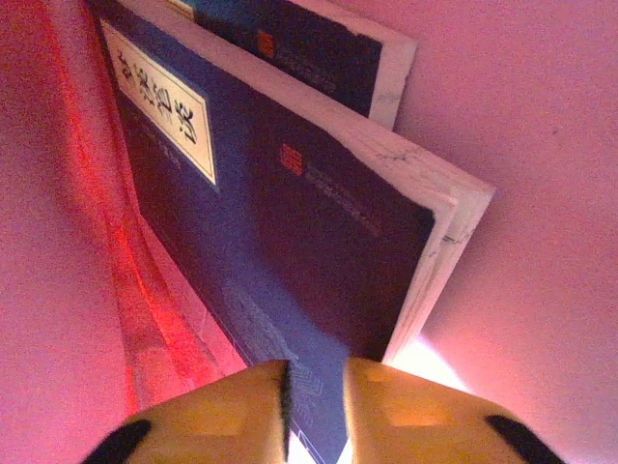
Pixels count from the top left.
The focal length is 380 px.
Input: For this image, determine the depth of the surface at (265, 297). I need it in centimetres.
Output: 12.5
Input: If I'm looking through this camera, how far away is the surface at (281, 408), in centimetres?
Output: 7.0
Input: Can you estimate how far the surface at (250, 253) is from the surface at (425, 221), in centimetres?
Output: 6.9
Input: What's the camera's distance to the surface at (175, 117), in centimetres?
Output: 12.6
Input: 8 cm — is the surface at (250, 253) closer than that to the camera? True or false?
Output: false
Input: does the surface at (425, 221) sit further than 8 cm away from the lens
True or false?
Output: false
